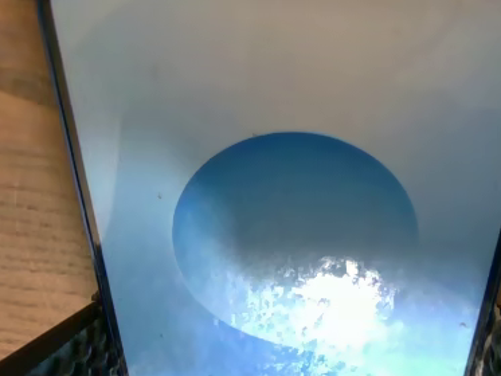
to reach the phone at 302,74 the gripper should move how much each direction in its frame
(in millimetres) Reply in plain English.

2 mm to the right, 57 mm up and 6 mm back, gripper frame.

